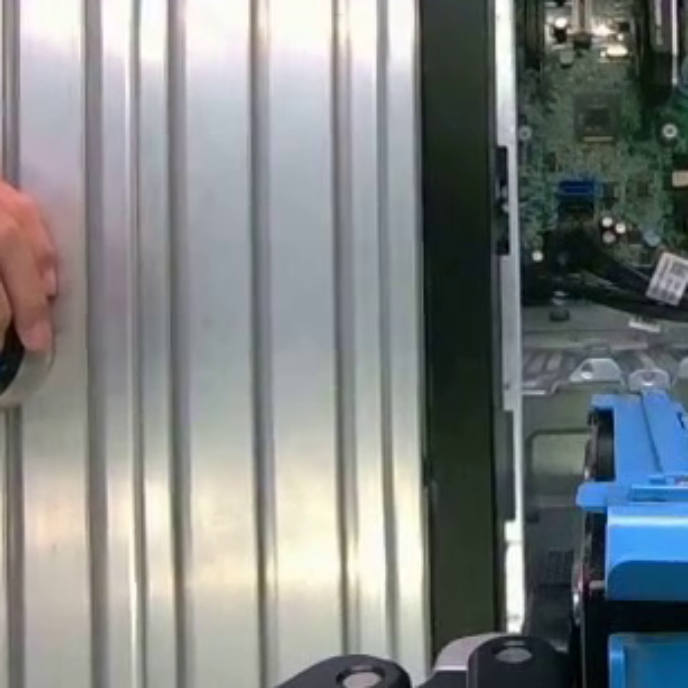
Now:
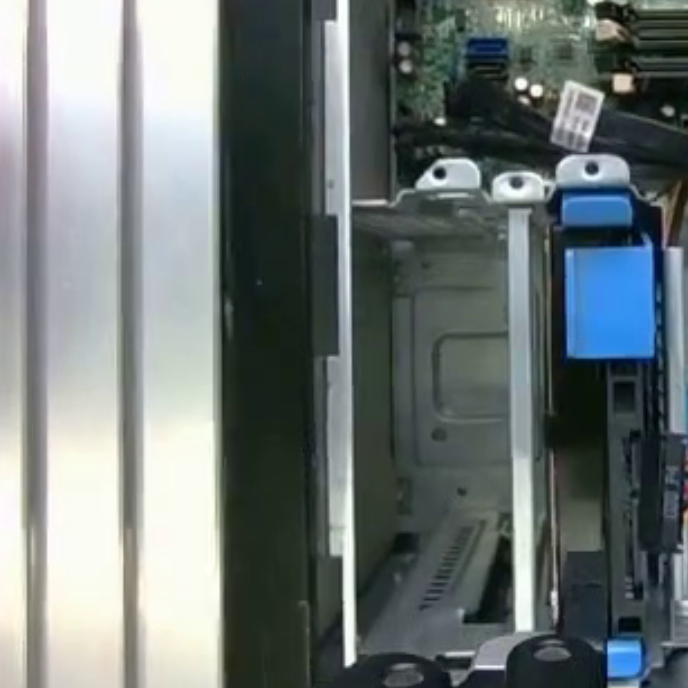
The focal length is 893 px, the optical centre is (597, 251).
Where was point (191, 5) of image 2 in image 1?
[311, 141]
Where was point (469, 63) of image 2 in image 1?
[561, 202]
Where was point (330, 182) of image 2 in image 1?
[506, 384]
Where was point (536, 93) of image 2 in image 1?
[620, 229]
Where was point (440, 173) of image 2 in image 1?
[588, 369]
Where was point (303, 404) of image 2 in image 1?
[490, 560]
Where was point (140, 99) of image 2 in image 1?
[267, 224]
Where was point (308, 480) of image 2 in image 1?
[493, 618]
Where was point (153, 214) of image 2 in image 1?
[281, 324]
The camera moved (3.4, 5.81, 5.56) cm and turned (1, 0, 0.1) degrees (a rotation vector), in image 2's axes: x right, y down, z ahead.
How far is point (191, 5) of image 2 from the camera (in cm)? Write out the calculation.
Match in image 1: (311, 141)
Lens distortion: small
Without the rotation = (311, 141) rotated by (-1, 0, -0.1) degrees = (311, 157)
Disparity in y = 157 - 5 = 152 px
Pixels from centre = 157 - 251 = -94 px
Depth = (focal length · move down - pixels from centre · move ahead) / disparity = (893 · 5.81 - (-94) · 5.56) / 152 = (5188.33 - (-522.64)) / 152 = 5710.97 / 152 = 37.6 cm
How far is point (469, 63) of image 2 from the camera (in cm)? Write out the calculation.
Match in image 1: (561, 202)
Lens distortion: small
Without the rotation = (561, 202) rotated by (-1, 0, -0.1) degrees = (561, 218)
Disparity in y = 218 - 63 = 155 px
Pixels from centre = 218 - 251 = -33 px
Depth = (focal length · move down - pixels from centre · move ahead) / disparity = (893 · 5.81 - (-33) · 5.56) / 155 = (5188.33 - (-183.48)) / 155 = 5371.81 / 155 = 34.7 cm
